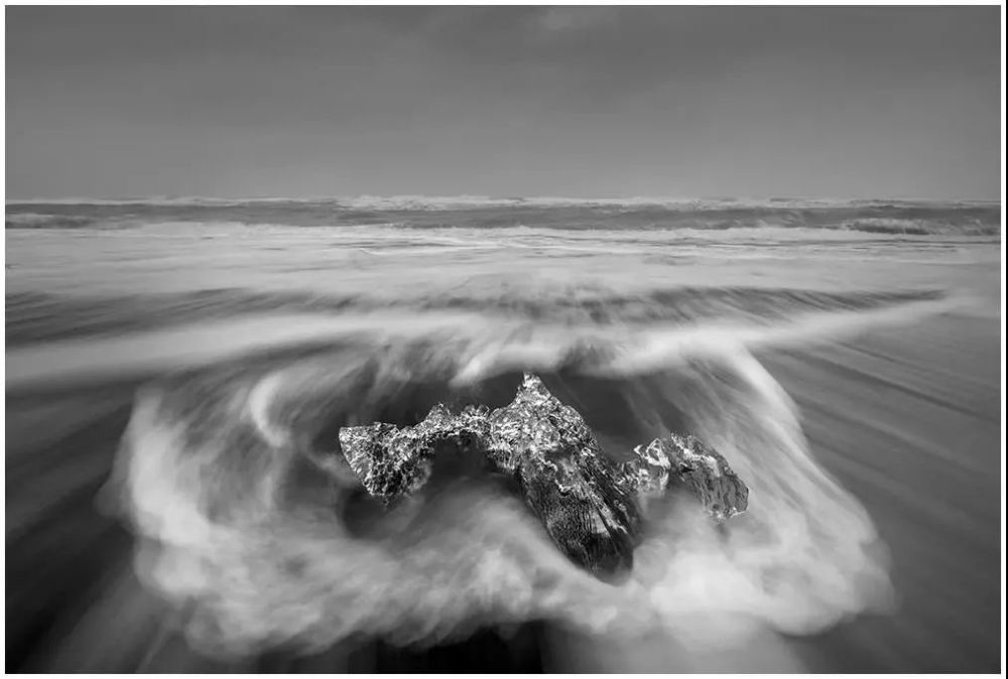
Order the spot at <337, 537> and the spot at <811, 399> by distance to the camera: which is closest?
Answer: The spot at <337, 537>.
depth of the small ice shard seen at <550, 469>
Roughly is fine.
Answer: About 111 centimetres.
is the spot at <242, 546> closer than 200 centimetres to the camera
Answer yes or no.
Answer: Yes.
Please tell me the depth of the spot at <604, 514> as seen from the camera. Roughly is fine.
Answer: About 107 centimetres.
